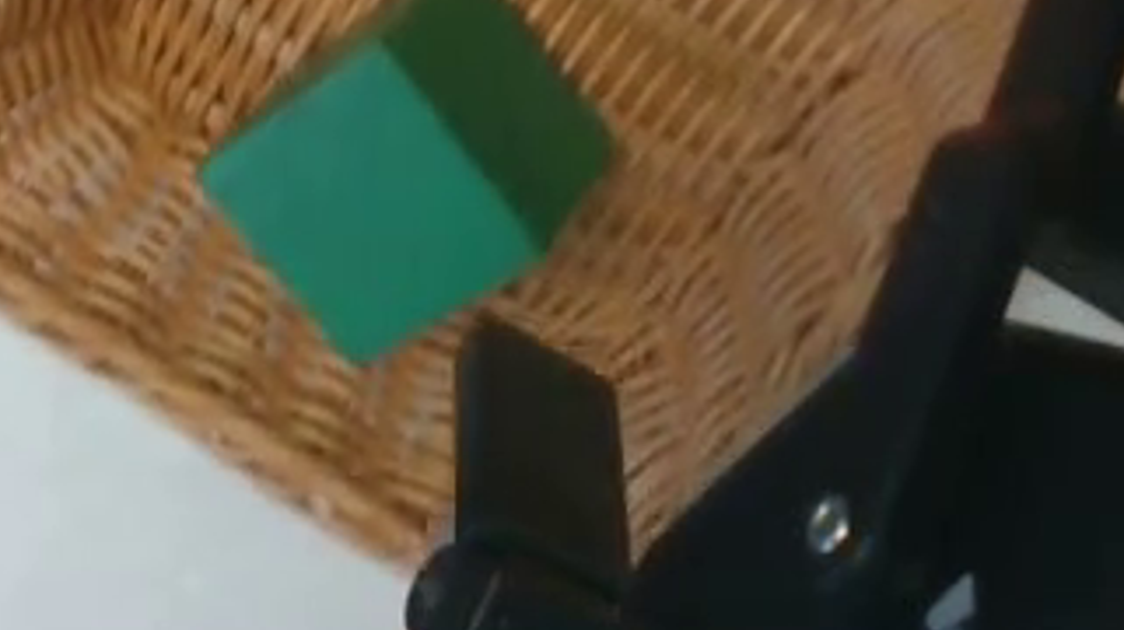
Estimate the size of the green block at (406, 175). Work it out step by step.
Real size ≈ 6.5 cm
Opposite edges: (279, 274), (550, 64)
Apparent size = √((550 − 279)² + (274 − 64)²) = 343 px
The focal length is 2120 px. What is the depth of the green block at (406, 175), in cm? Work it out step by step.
Depth = focal length × real size / apparent size = 2120 × 6.5 / 343 = 40.2 cm
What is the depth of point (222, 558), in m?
0.541
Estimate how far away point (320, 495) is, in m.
0.435
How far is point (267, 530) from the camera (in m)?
0.530
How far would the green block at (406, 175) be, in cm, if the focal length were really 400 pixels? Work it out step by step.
Depth = focal length × real size / apparent size = 400 × 6.5 / 343 = 7.6 cm
